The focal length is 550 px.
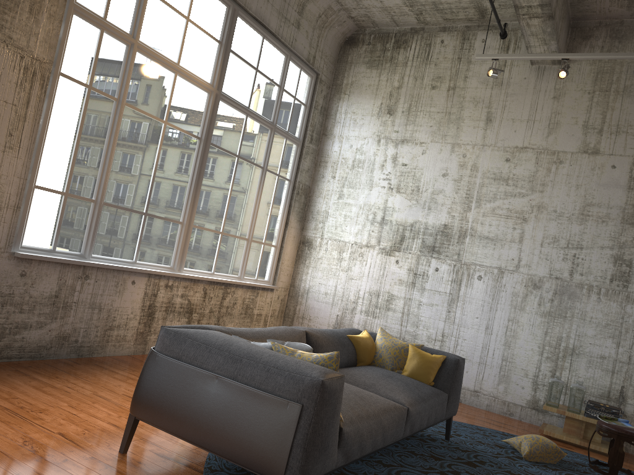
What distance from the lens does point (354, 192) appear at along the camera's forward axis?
8.47 metres

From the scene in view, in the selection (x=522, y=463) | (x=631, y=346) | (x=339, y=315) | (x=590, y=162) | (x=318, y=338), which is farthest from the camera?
(x=339, y=315)

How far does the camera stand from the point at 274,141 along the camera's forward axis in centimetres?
792

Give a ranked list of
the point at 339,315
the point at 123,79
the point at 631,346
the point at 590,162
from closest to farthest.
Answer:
1. the point at 123,79
2. the point at 631,346
3. the point at 590,162
4. the point at 339,315

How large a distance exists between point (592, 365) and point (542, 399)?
2.43ft

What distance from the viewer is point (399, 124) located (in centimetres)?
825

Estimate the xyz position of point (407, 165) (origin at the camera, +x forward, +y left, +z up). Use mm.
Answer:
(8113, -1332, 1328)

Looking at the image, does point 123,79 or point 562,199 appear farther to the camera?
point 562,199

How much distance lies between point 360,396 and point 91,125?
3642 mm

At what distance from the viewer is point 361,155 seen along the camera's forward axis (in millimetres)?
8490

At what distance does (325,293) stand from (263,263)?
1.08m

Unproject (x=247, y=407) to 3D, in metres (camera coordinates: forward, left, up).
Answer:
(2.96, 0.38, -0.82)

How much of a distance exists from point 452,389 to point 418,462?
0.85 m

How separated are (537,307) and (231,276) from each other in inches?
160

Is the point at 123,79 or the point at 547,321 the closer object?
the point at 123,79

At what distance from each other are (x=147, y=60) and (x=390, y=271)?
4310mm

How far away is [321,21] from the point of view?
8.25m

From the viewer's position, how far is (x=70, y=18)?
4896mm

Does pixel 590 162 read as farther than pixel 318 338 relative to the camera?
Yes

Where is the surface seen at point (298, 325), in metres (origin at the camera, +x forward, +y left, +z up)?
(8.65, 0.30, -1.11)

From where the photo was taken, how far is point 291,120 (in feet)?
26.9

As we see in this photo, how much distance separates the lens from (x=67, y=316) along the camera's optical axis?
17.4 ft

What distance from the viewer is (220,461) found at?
141 inches
